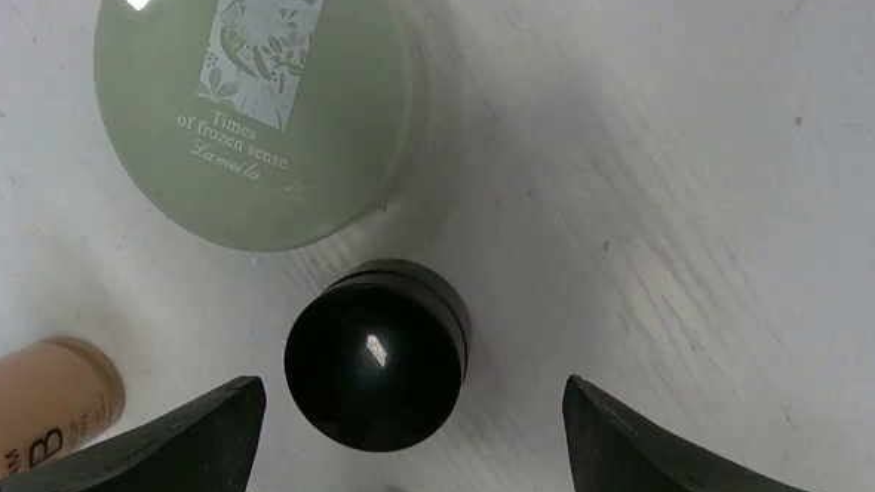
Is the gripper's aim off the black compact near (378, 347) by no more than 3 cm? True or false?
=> True.
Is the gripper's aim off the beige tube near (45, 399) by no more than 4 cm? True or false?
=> False.
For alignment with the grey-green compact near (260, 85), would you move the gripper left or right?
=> Left.
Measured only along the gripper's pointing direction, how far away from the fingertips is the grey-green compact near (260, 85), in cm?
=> 4.3 cm.
